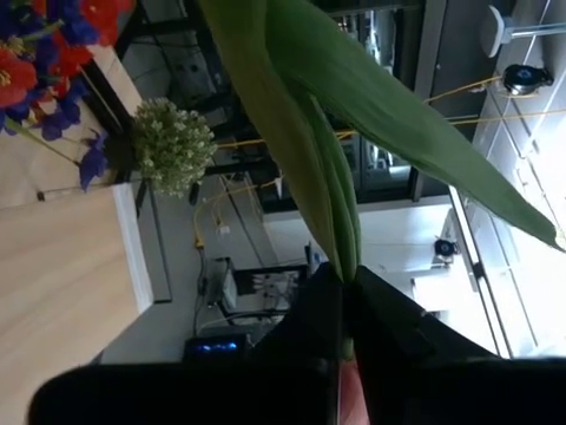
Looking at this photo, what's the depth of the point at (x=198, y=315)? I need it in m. 3.342 m.
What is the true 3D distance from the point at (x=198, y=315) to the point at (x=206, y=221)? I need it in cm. 86.7 cm.
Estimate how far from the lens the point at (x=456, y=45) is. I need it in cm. 341.6 cm.
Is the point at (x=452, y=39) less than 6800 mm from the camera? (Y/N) Y.
